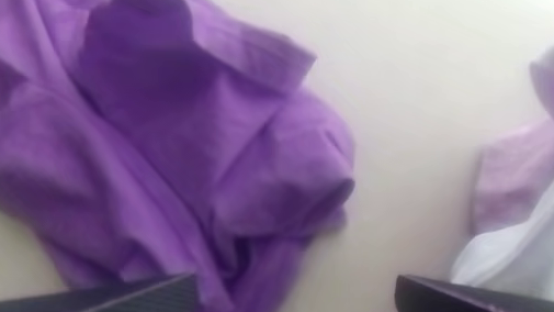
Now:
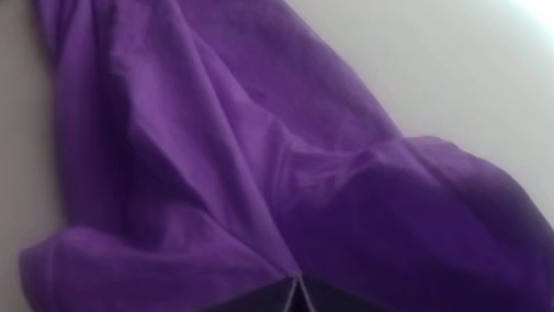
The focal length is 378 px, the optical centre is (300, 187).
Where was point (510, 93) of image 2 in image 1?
out of view
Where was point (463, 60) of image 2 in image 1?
out of view
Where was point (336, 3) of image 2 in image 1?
out of view
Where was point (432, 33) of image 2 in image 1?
out of view
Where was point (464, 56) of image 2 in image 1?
out of view
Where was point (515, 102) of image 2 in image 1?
out of view
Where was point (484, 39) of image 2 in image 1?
out of view
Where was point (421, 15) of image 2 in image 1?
out of view
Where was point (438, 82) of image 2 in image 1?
out of view
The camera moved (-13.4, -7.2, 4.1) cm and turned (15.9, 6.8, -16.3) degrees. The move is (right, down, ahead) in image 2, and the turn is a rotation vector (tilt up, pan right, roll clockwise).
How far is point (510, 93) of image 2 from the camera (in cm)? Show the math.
Same point in image 1: out of view, so can't triangulate
Depth: about 25.0 cm
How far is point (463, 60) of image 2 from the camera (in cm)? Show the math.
Same point in image 1: out of view, so can't triangulate
Depth: about 25.6 cm
